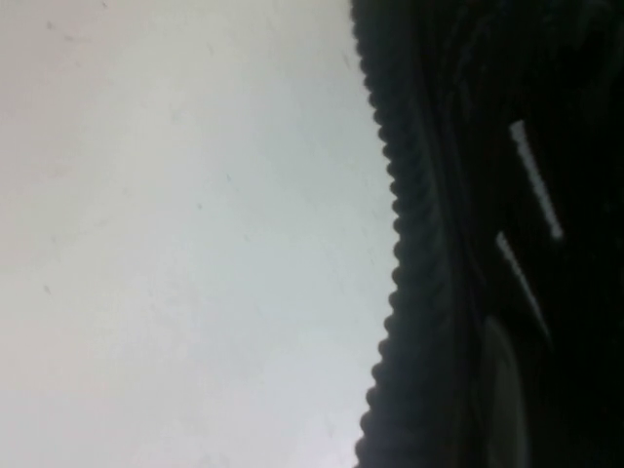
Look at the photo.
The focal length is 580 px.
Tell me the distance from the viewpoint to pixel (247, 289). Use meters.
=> 0.347 meters.
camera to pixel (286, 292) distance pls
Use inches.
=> 14.0 inches.
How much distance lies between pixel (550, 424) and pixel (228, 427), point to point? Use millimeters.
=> 289 millimeters.
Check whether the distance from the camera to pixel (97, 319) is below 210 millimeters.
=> Nope.
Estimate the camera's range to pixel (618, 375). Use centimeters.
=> 9.0 centimeters.
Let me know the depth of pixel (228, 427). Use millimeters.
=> 340 millimeters.
